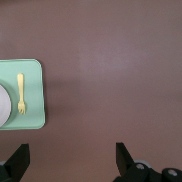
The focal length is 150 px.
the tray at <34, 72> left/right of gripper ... left
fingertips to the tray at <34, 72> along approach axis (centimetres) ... 39.3
